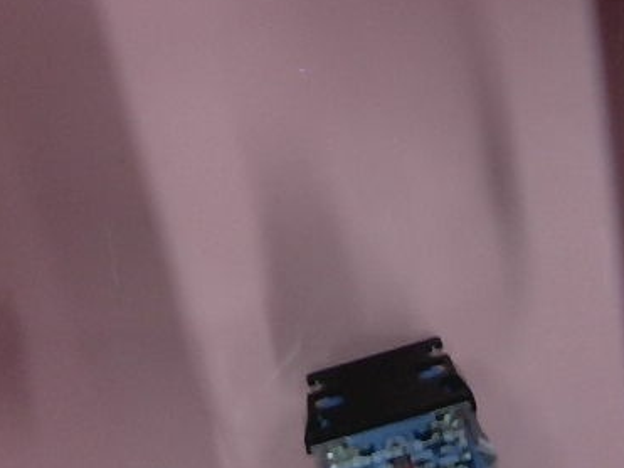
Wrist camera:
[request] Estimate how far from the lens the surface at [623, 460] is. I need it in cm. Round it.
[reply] 19 centimetres
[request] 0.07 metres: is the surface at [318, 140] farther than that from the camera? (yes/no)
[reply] yes
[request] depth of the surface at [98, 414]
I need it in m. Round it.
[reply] 0.18 metres
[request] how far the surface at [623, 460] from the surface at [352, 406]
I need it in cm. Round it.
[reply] 8 centimetres
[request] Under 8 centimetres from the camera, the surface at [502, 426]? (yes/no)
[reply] no
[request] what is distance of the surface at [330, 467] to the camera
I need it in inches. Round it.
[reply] 6 inches
